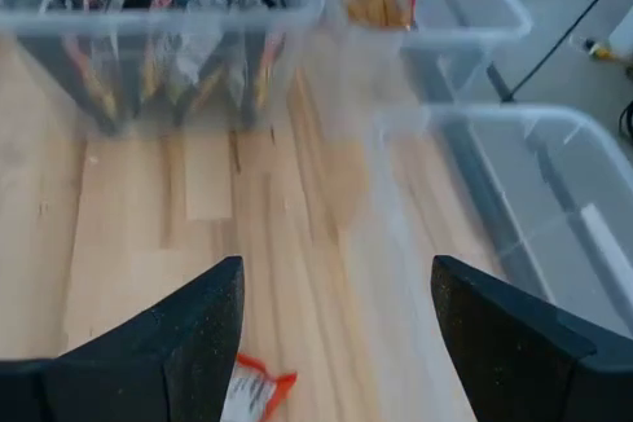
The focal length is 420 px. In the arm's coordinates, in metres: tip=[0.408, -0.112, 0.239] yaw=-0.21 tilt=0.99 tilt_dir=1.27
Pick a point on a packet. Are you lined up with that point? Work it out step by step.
Packet: pixel (256, 392)
Going straight down, the gripper lands at: (269, 417)
Offset right in the image ≈ -0.012 m
Offset up in the image ≈ 0.011 m
Image right, in the arm's axes = (cos(yaw), sin(yaw)) = (cos(-0.21), sin(-0.21)) = (0.978, -0.208)
Image up, in the arm's axes = (-sin(yaw), cos(yaw)) = (0.208, 0.978)
Move = offset right × image right + offset up × image up = -0.012 × (0.978, -0.208) + 0.011 × (0.208, 0.978) = (-0.009, 0.013) m
New position = tip + move = (0.408, -0.112) + (-0.009, 0.013) = (0.399, -0.099) m
Distance to move = √((-0.009)² + 0.013²) = 0.016 m
Lined up (within 0.02 m)? 0.016 < 0.02, so yes
